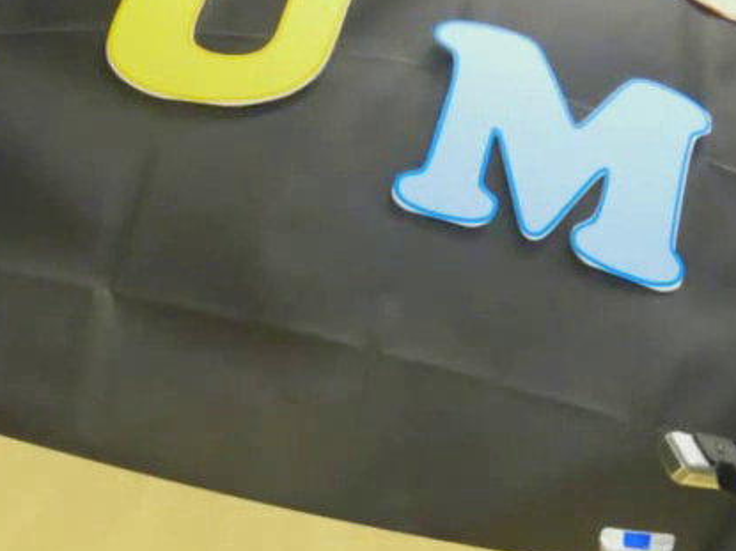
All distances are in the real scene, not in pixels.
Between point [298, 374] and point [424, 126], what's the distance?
The estimated distance from point [424, 126] to point [298, 374] is 38.9 centimeters.

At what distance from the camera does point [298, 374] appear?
Relative to the camera, point [298, 374] sits at a depth of 68.6 centimeters.

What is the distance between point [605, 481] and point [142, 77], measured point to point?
Going straight from point [605, 481] to point [142, 77] covers 87.4 centimeters.

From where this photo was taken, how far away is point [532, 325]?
In camera coordinates, point [532, 325] has a depth of 69.2 centimeters.

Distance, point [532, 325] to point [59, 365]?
The actual distance between point [532, 325] and point [59, 365] is close to 62.2 centimeters.

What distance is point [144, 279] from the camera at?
Measured from the camera, point [144, 279] is 68.2 centimeters away.

